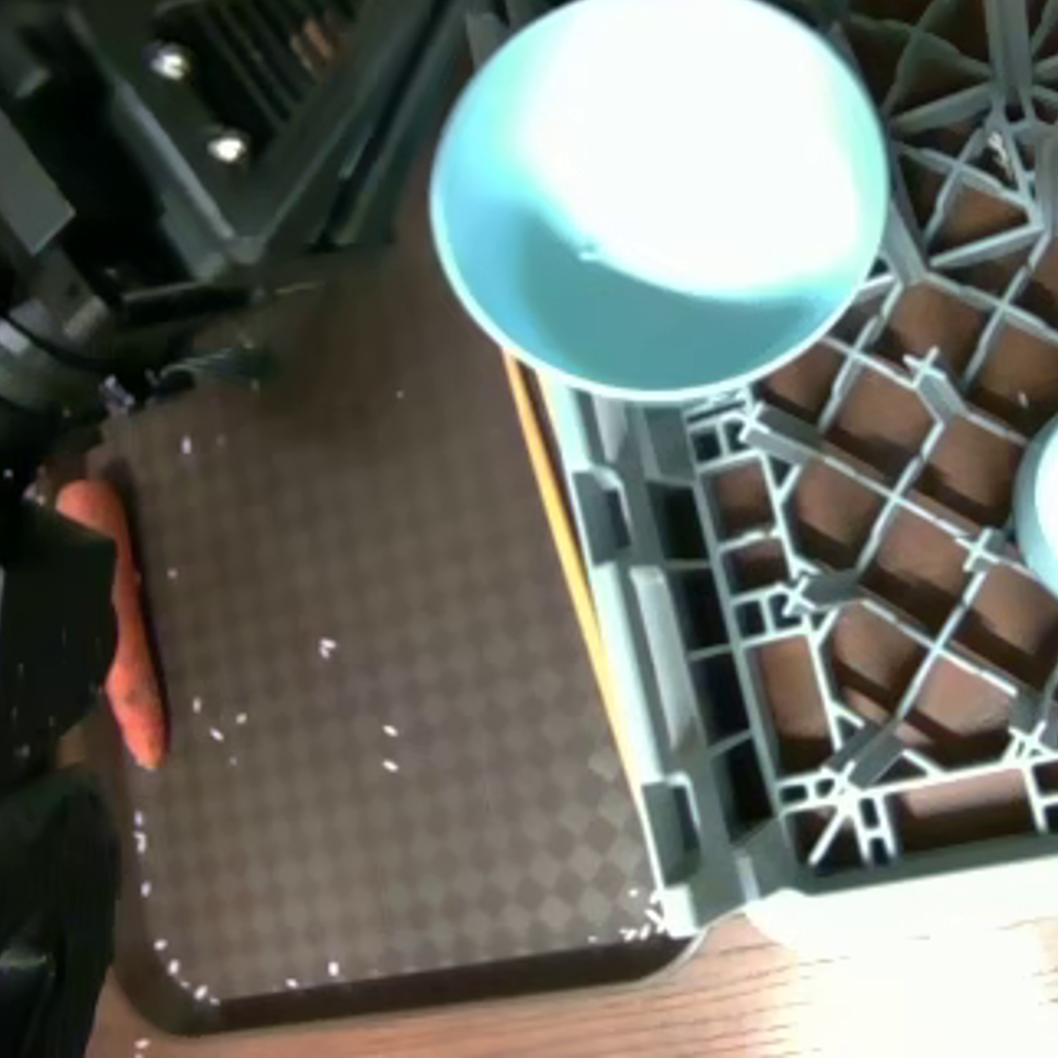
**If a sensor reports each object's distance from the lens in meters, which reading would be lower, the carrot or the light-blue cup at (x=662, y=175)?
Options: the light-blue cup | the carrot**
the light-blue cup

**Sliding the carrot toward the light-blue cup? Push it left or right, as the camera sees it?
Options: left | right**
right

**Sweeping across the image from its right edge, which of the light-blue cup or the carrot would the gripper draw level with first?
Options: the carrot | the light-blue cup**
the light-blue cup

**In a top-to-bottom list of what's in the photo, would the carrot be placed after the light-blue cup?
Options: no | yes**
yes

